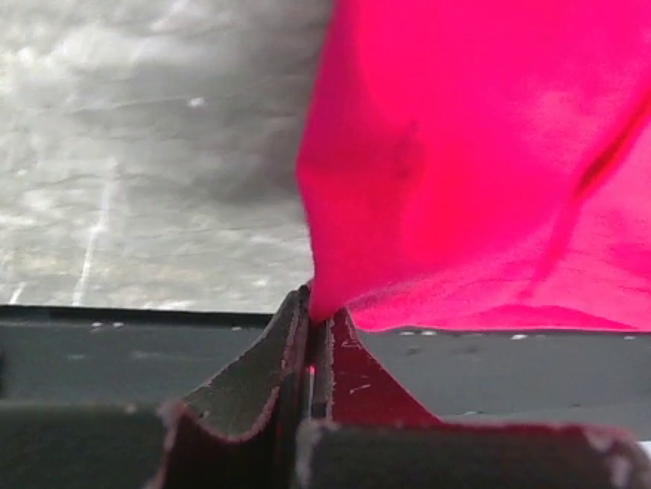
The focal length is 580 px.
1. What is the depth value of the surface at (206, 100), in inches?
5.8 inches
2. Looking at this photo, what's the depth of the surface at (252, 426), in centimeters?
6.9 centimeters
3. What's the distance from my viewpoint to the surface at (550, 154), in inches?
7.1 inches
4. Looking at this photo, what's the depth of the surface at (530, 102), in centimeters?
16.6 centimeters
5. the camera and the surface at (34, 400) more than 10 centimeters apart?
yes
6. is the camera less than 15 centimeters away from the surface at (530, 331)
no
